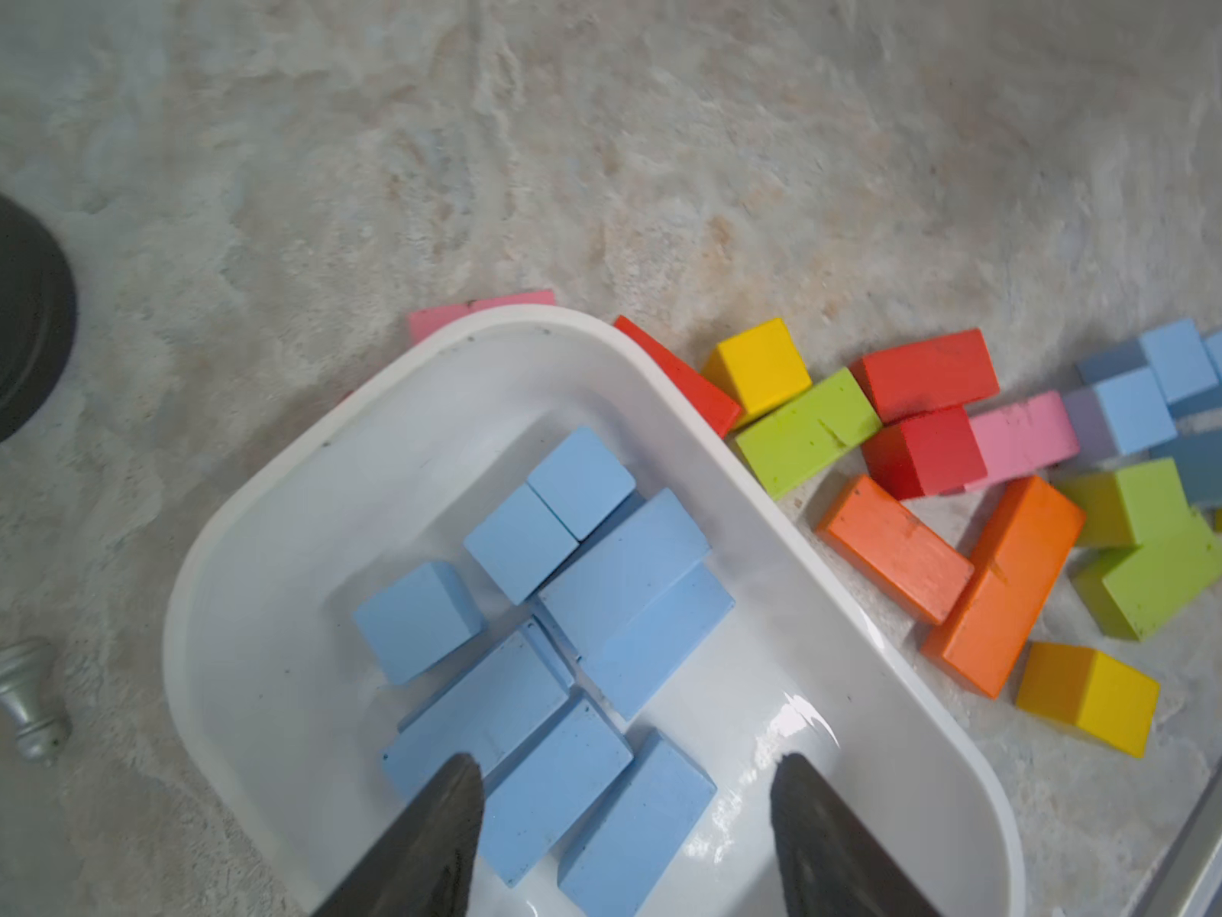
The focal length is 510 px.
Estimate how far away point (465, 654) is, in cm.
19.6
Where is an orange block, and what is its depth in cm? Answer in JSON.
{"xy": [1035, 526], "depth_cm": 21.5}
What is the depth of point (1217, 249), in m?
0.262
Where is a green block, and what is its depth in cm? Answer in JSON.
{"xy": [826, 422], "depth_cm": 21.3}
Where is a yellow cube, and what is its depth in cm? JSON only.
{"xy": [1081, 689], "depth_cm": 19.7}
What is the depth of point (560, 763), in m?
0.182
